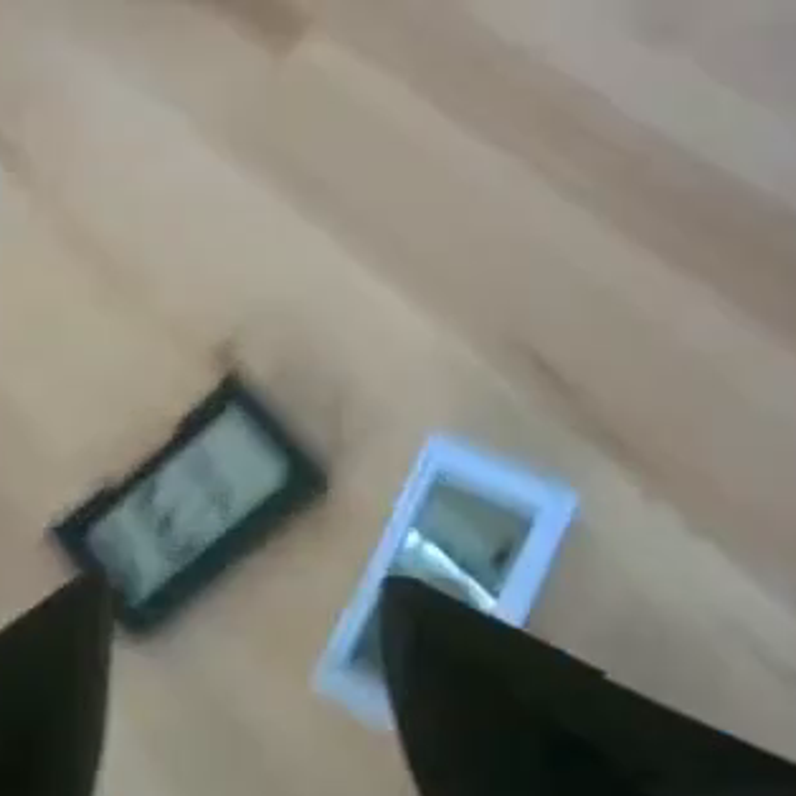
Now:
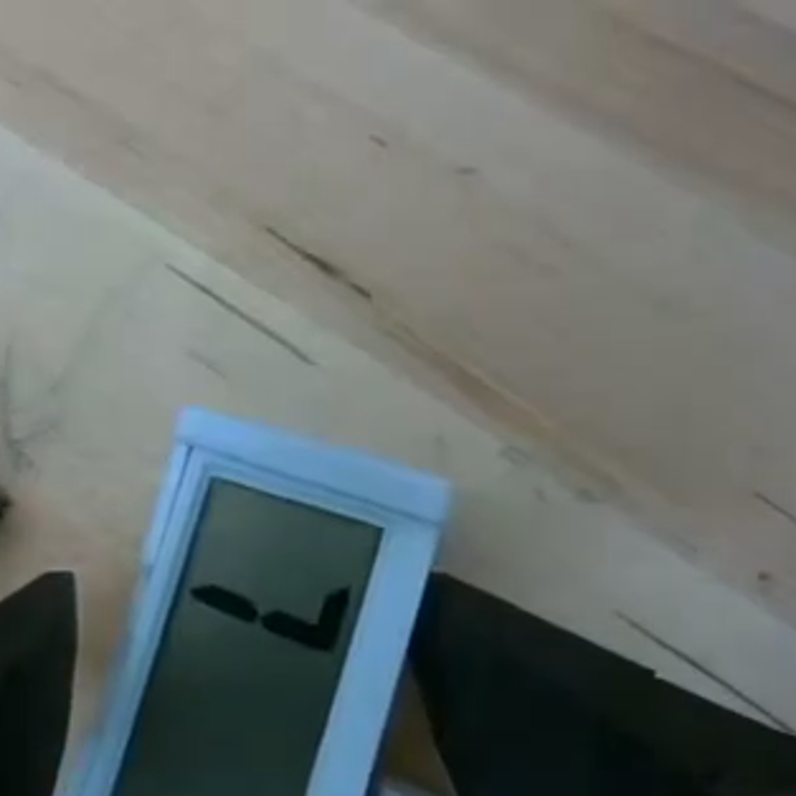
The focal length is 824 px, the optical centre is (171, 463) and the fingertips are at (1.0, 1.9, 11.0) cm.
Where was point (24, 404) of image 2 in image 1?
[348, 420]
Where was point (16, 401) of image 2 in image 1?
[344, 418]
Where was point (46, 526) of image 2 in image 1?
[349, 493]
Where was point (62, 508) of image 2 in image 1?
[359, 483]
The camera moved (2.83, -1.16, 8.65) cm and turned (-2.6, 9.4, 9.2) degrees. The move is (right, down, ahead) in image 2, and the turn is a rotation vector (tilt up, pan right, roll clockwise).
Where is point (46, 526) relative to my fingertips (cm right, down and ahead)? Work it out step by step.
In image 1: (349, 493)
Lens distortion: small
Corrected for the turn = (349, 493) rotated by (2.6, -9.4, -9.2) degrees = (211, 438)
Parallax in x = 211 - 46 = 165 px
Pixels from centre = 211 - 171 = 40 px
Depth = (focal length * move right - pixels from centre * move ahead) / parallax = (824 * 2.83 - 40 * 8.65) / 165 = (2331.92 - 346) / 165 = 1985.92 / 165 = 12.0 cm
Right of the camera = (x - centre x) * depth / focal length = (46 - 171) * 12.0 / 824 = -1.8 cm
Down from the camera = (y - centre y) * depth / focal length = (526 - 463) * 12.0 / 824 = 0.9 cm
From the fingertips = (right, down, depth) - fingertips = (-1.8, 0.9, 12.0) - (1.0, 1.9, 11.0) = (-2.8, -1.0, 1.0) cm
Between the fingers? maybe
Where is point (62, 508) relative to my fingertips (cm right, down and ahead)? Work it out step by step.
In image 1: (359, 483)
Lens distortion: small
Corrected for the turn = (359, 483) rotated by (2.6, -9.4, -9.2) degrees = (219, 427)
Parallax in x = 219 - 62 = 157 px
Pixels from centre = 219 - 171 = 48 px
Depth = (focal length * move right - pixels from centre * move ahead) / parallax = (824 * 2.83 - 48 * 8.65) / 157 = (2331.92 - 415.2) / 157 = 1916.72 / 157 = 12.2 cm
Right of the camera = (x - centre x) * depth / focal length = (62 - 171) * 12.2 / 824 = -1.6 cm
Down from the camera = (y - centre y) * depth / focal length = (508 - 463) * 12.2 / 824 = 0.7 cm
From the fingertips = (right, down, depth) - fingertips = (-1.6, 0.7, 12.2) - (1.0, 1.9, 11.0) = (-2.6, -1.2, 1.2) cm
Between the fingers? no
